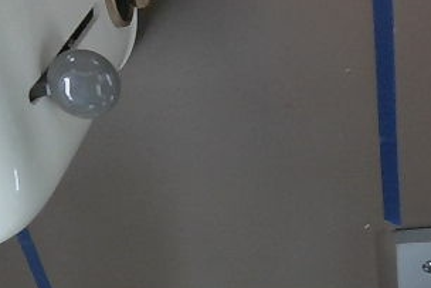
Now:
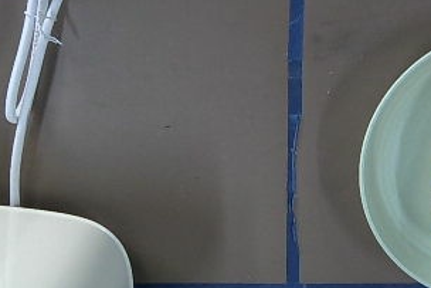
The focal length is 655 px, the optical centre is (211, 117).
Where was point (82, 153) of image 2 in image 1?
out of view
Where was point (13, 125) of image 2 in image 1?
out of view
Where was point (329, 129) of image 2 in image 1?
out of view
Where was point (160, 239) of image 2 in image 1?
out of view
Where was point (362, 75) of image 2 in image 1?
out of view
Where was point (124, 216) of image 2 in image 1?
out of view
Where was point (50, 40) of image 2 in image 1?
out of view
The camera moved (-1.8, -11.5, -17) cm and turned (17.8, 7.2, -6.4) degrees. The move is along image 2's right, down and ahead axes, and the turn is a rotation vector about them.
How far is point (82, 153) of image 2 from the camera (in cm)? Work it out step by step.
In image 1: out of view, so can't triangulate
Depth by eye ≈ 48.7 cm
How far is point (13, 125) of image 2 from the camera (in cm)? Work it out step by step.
In image 1: out of view, so can't triangulate
Depth by eye ≈ 48.6 cm
